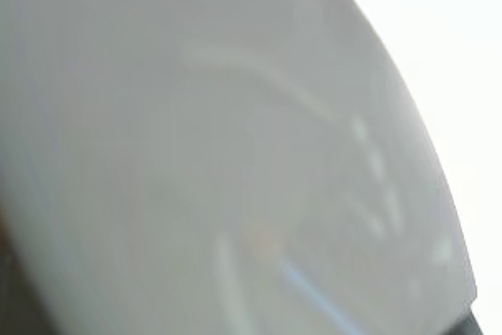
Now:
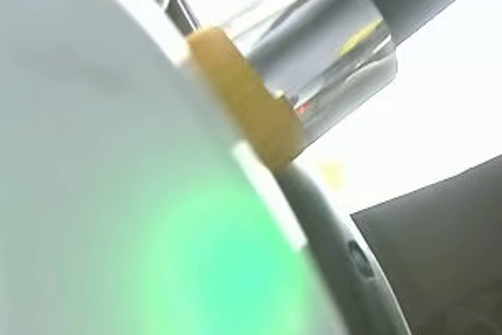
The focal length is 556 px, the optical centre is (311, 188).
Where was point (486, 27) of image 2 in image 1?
out of view
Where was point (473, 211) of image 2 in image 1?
out of view
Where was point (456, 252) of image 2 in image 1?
out of view
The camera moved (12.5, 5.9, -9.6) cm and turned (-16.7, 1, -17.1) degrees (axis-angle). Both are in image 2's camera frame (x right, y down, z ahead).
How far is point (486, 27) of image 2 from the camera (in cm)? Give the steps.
In image 1: out of view, so can't triangulate
Depth by eye ≈ 58.9 cm
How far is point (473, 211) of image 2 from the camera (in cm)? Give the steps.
In image 1: out of view, so can't triangulate
Depth by eye ≈ 205.9 cm
